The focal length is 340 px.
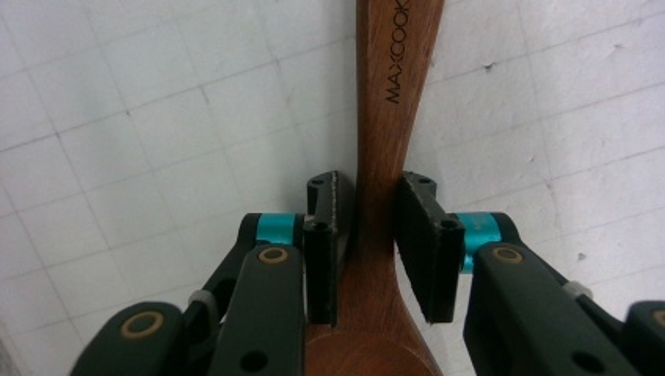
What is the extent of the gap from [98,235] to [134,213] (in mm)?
15

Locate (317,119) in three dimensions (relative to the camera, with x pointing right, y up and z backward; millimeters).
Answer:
(-4, 21, -104)

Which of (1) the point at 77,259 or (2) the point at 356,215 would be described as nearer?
(2) the point at 356,215

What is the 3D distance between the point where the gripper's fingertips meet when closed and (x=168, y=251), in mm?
65

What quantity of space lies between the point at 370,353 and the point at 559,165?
8.1 centimetres

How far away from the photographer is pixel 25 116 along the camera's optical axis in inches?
4.12

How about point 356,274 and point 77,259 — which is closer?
point 356,274

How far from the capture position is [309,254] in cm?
6.7

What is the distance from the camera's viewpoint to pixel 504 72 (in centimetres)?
10.0

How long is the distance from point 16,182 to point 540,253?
172mm

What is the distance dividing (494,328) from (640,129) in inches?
3.58

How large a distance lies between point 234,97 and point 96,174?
0.051 metres

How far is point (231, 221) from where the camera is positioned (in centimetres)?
11.0

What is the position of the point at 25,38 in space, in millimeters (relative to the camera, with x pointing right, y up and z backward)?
(-90, 44, -100)

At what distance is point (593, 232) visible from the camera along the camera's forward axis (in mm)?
110

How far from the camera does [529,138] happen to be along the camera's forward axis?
0.104 meters

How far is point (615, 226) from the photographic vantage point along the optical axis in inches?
4.31

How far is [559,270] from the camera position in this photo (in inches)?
4.43

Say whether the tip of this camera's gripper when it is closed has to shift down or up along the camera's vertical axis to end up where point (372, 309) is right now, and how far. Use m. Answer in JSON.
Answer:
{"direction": "down", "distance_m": 0.026}

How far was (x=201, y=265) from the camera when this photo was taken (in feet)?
0.372

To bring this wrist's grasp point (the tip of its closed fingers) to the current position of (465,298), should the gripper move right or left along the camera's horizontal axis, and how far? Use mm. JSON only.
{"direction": "right", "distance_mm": 32}

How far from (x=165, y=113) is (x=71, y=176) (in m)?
0.038

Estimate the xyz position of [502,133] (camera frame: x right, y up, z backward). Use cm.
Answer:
(5.2, 1.6, -10.4)

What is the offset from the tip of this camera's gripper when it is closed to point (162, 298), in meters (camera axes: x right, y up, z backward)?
(-0.067, -0.032, -0.004)
